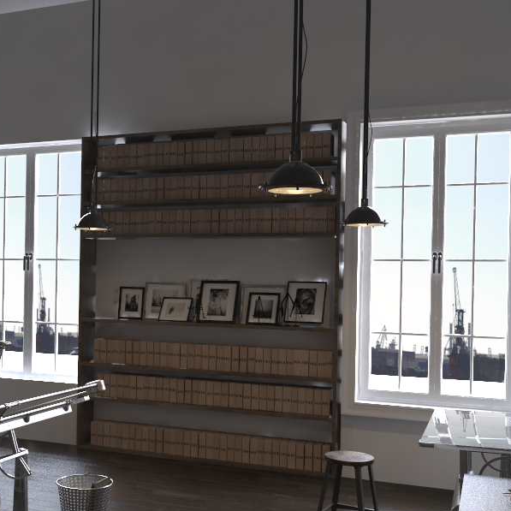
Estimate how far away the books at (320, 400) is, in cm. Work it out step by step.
Opposite edges: (320, 388), (320, 415)
Physical span ≈ 23.4 cm
Span in the image = 415 − 388 = 27 px
Focal length ≈ 760 px
Distance from the camera = focal length × physical span / span in the image = 760 × 23.4 / 27 = 658.7 cm
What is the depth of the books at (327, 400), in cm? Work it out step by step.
Opposite edges: (327, 389), (326, 416)
Physical span ≈ 23.7 cm
Span in the image = √((327 − 326)² + (416 − 389)²) = 27 px
Distance from the camera = focal length × physical span / span in the image = 760 × 23.7 / 27 = 667.1 cm
